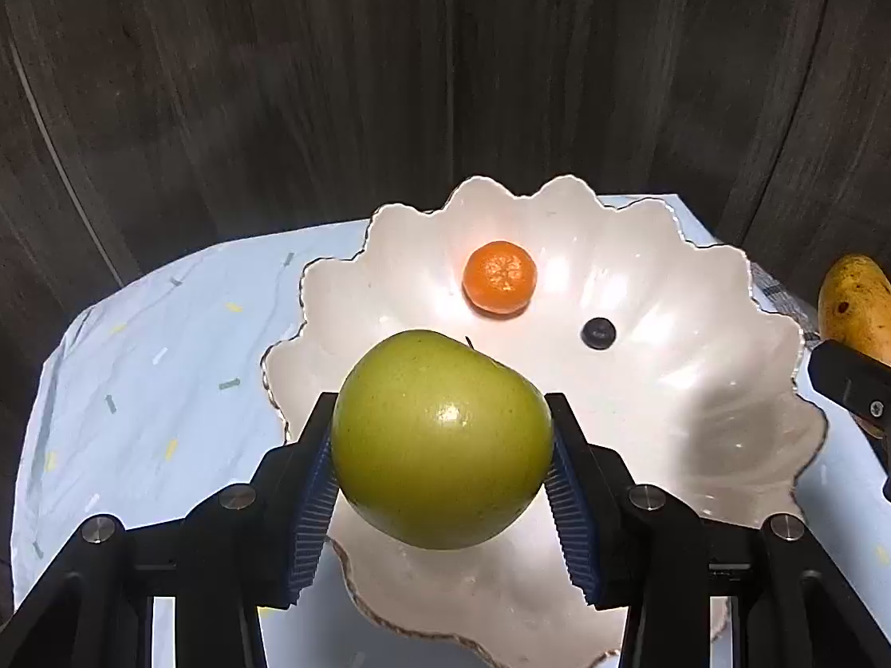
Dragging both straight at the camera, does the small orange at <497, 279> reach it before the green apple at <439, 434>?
No.

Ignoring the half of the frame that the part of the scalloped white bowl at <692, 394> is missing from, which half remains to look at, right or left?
Right.

